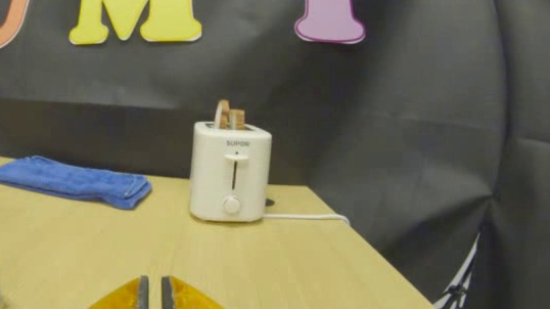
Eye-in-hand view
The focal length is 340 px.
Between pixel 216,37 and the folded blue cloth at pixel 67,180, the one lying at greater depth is pixel 216,37.
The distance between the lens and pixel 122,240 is 39.0 cm.
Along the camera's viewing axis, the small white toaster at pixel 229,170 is 49.5 cm out.
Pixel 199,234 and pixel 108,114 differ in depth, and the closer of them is pixel 199,234.
